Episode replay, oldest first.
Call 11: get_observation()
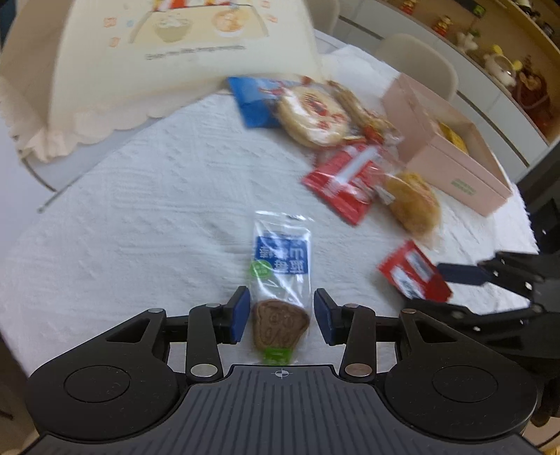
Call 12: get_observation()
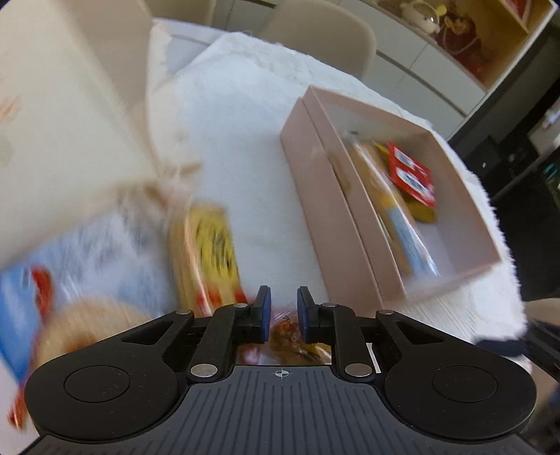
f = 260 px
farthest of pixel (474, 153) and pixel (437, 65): pixel (474, 153)
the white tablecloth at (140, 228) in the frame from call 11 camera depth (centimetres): 16.6
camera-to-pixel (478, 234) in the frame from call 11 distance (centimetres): 29.8
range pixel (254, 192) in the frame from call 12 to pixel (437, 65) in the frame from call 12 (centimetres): 121.7
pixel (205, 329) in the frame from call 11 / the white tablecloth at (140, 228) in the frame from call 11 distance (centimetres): 12.0
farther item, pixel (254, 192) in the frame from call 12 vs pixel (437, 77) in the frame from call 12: pixel (437, 77) in the frame from call 12
